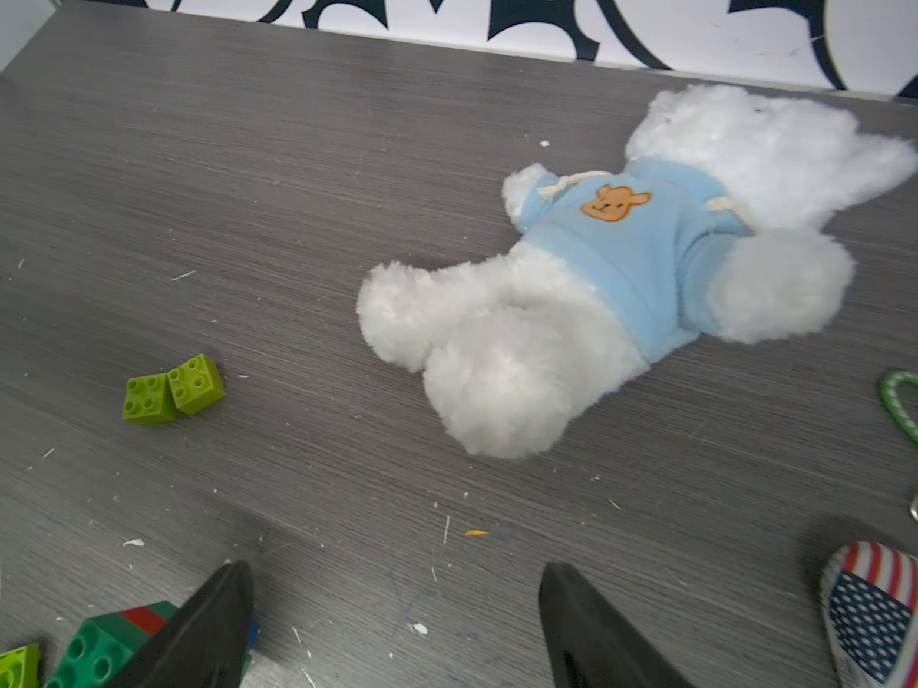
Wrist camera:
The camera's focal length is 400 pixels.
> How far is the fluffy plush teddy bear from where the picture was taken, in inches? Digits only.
8.3
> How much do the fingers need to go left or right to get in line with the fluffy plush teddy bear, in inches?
right by 5.7
